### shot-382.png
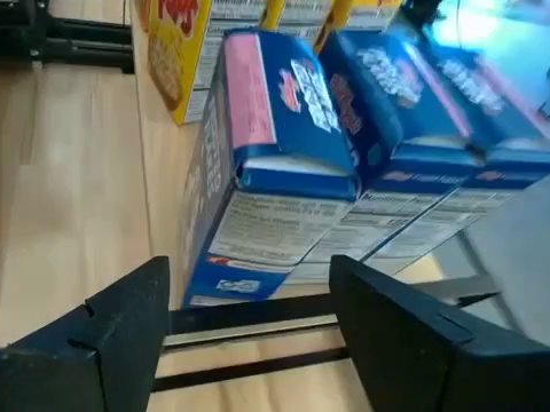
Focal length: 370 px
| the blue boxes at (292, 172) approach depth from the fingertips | 0.01 m |
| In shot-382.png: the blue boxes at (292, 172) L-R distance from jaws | 0.01 m right |
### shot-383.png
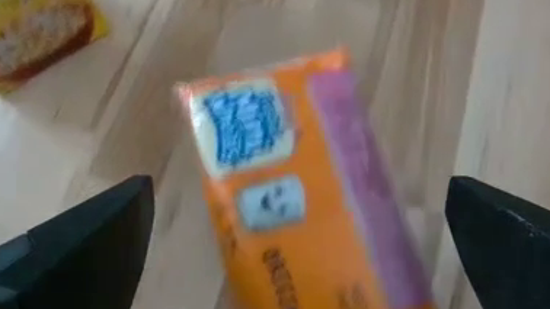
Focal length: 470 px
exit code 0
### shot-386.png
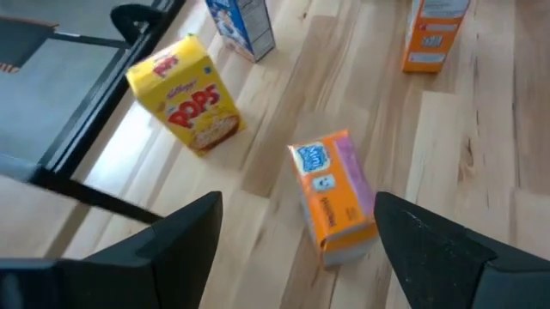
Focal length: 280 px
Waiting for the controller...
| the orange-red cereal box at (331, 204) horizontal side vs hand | Right |
